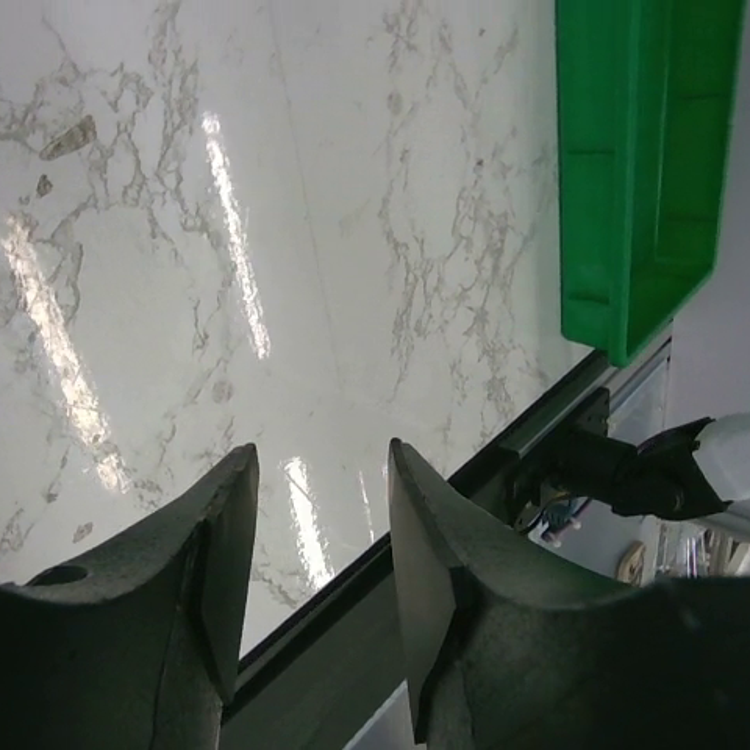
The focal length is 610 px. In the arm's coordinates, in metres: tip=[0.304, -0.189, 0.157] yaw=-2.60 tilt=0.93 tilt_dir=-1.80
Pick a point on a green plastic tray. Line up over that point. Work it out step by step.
Green plastic tray: at (630, 174)
Spot straight below the gripper: (77, 353)
Error right in the picture ≈ 0.400 m
Error up in the picture ≈ 0.084 m
Picture right, in the arm's axes = (cos(yaw), sin(yaw)) = (cos(-2.60), sin(-2.60)) = (-0.857, -0.516)
Picture up, in the arm's axes = (-sin(yaw), cos(yaw)) = (0.516, -0.857)
Move = error right · picture right + error up · picture up = 0.400 · (-0.857, -0.516) + 0.084 · (0.516, -0.857) = (-0.299, -0.278) m
Target = tip + move = (0.304, -0.189) + (-0.299, -0.278) = (0.005, -0.467) m
Distance to move = √((-0.299)² + (-0.278)²) = 0.408 m
Lined up already (within 0.02 m)? 0.408 ≥ 0.02, so no
